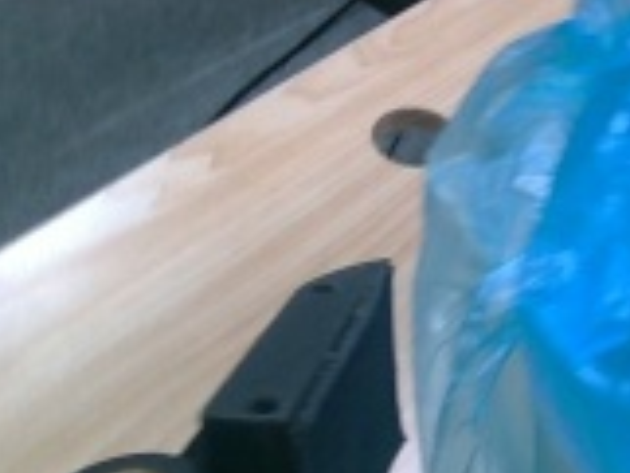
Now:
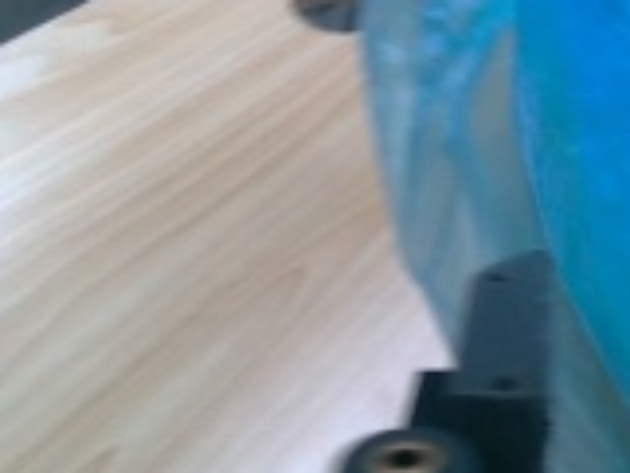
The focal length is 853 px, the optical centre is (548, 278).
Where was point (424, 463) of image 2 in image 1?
on the gripper
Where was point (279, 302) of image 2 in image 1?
hidden
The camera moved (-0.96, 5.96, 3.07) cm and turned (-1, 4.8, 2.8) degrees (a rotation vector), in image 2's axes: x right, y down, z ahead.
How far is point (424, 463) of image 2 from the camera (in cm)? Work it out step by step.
In image 1: it moves with the camera, so can't triangulate
Depth ≈ 7.1 cm
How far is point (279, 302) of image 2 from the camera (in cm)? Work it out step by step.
In image 1: hidden, so can't triangulate
Depth ≈ 33.1 cm
